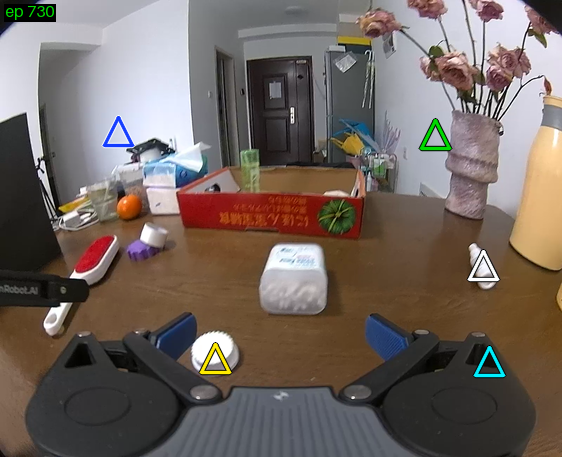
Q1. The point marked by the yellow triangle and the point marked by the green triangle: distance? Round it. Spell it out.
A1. one hundred forty-five centimetres

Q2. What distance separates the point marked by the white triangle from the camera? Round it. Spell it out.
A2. twenty-seven centimetres

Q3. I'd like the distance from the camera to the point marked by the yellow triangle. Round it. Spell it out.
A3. nineteen centimetres

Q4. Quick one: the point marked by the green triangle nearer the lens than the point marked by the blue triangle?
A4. yep

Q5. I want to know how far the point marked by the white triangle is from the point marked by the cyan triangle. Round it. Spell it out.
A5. twenty-nine centimetres

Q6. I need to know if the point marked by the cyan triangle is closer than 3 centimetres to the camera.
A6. nope

